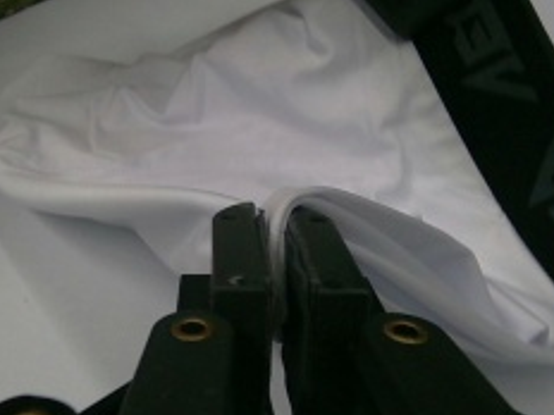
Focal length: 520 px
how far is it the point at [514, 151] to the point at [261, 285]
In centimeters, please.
15.1 centimeters
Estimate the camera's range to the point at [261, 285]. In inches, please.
3.0 inches
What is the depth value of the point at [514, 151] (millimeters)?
197 millimeters
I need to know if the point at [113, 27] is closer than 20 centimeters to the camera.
no
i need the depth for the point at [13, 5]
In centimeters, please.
30.6 centimeters
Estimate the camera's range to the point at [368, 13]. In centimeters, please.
19.4 centimeters
